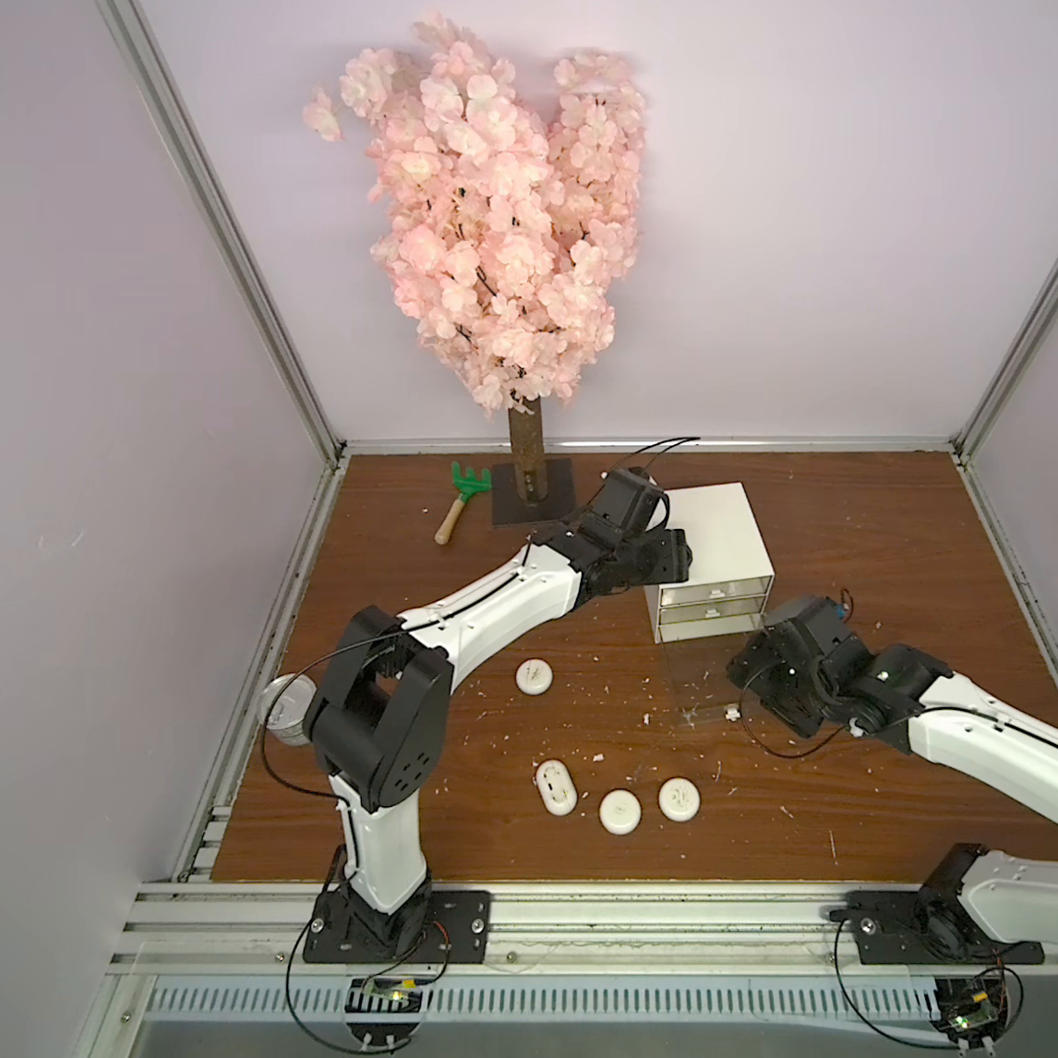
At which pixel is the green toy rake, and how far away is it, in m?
(467, 485), 1.186 m
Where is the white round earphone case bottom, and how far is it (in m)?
(620, 811), 0.812 m
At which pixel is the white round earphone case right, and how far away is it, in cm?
(679, 795), 82.0 cm
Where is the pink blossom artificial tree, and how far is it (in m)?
(507, 233), 0.666 m
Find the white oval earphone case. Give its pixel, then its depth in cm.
(558, 787), 83.0 cm
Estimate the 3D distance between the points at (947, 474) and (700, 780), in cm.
73.1
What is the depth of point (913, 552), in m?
1.086
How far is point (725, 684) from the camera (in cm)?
93.9
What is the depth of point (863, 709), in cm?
57.4
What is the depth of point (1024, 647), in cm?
98.1
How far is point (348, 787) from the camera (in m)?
0.529
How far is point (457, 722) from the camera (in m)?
0.909
